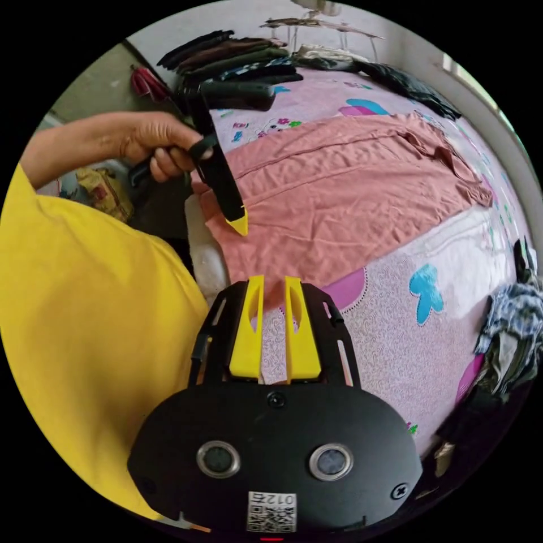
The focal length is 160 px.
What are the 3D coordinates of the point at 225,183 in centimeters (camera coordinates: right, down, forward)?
(-4.3, -8.7, 13.0)

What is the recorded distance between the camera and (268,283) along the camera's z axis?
175 mm

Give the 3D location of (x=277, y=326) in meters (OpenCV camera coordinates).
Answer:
(0.007, 0.054, 0.170)

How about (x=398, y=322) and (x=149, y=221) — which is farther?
(x=149, y=221)

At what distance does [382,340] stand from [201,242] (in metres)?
0.264

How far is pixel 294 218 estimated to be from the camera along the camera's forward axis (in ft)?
0.589

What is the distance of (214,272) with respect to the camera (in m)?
0.192

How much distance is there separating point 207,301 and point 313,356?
169mm

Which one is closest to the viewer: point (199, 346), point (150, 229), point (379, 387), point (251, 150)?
point (199, 346)

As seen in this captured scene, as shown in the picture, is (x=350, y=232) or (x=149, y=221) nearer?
(x=350, y=232)

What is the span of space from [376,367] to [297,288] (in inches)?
6.26

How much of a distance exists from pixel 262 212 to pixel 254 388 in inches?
7.14

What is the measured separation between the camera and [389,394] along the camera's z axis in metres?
0.139

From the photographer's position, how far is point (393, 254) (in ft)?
0.520

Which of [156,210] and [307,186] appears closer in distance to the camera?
[307,186]

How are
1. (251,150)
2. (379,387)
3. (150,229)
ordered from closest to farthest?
(379,387)
(251,150)
(150,229)

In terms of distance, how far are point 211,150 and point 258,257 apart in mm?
120

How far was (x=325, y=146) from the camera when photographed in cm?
19.2

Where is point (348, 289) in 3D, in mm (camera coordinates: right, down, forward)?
(86, 14, 163)

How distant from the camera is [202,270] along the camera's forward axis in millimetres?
198

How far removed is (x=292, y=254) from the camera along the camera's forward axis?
176 millimetres

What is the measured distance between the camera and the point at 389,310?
0.155m
